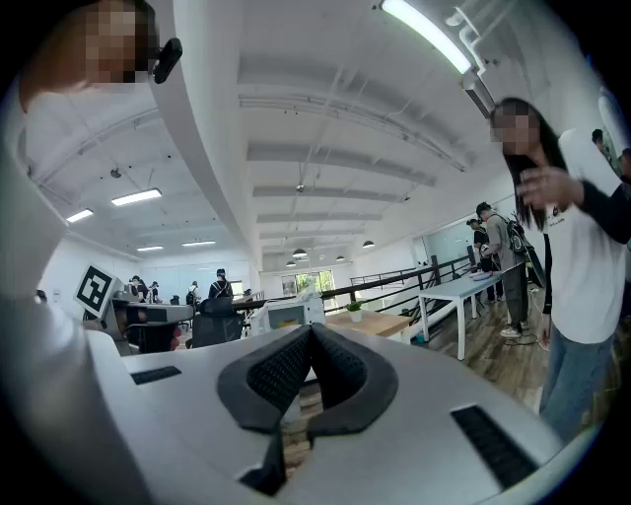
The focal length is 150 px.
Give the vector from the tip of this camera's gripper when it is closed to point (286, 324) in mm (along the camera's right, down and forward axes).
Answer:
(-213, 553, 1045)

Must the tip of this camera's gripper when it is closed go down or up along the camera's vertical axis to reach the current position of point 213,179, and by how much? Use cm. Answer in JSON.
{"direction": "up", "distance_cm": 74.2}

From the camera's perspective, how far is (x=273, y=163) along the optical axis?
2.99m

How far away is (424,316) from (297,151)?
12.157 feet

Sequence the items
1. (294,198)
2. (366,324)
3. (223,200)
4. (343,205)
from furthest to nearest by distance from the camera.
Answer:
(343,205)
(294,198)
(223,200)
(366,324)

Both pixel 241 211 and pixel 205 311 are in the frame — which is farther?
pixel 241 211

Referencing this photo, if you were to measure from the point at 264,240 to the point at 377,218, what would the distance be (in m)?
5.03

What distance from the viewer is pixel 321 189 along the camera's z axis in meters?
4.31

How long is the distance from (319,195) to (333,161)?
142.5 cm

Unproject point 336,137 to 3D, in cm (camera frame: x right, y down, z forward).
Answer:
(46.0, -220.1, 248.1)

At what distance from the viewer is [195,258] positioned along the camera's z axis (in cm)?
503.4

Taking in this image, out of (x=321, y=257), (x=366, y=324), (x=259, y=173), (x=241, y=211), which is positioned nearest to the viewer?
(x=366, y=324)

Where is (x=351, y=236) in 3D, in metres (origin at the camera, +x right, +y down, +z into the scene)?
(1.822, -0.688, 6.931)

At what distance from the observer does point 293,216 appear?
5.43 meters

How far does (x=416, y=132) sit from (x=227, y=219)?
3662 millimetres

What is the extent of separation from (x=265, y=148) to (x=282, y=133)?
47.1cm

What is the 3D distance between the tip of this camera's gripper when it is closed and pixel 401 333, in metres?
1.24

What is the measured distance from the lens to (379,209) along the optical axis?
5.91m

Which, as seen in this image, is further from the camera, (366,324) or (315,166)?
(315,166)

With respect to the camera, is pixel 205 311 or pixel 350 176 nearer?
pixel 205 311

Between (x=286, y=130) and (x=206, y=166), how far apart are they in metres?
1.87

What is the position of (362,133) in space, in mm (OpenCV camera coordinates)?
(965, -2294, 2407)

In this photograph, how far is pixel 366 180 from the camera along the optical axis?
406.6 cm

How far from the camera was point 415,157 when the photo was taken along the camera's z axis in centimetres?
301.7

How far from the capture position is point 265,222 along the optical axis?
518.8cm

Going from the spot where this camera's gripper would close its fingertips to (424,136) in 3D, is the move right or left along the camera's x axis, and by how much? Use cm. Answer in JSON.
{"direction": "right", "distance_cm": 219.7}

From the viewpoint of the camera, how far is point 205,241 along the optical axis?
4620 mm
